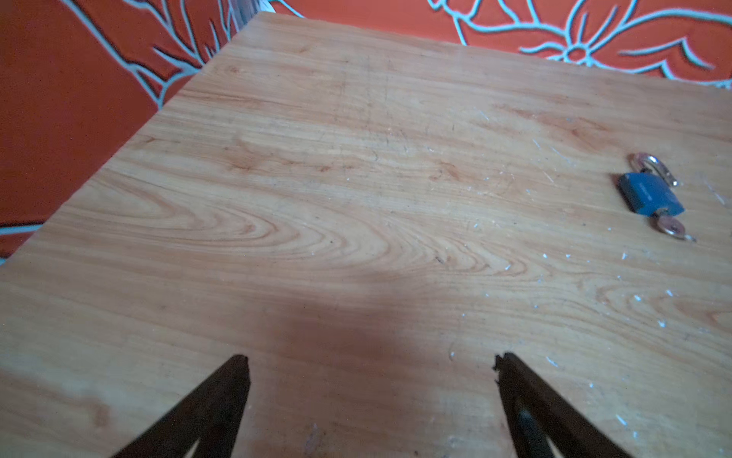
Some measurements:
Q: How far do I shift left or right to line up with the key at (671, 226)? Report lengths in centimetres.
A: right by 25.1 cm
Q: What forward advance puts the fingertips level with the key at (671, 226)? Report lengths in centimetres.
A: 12.4 cm
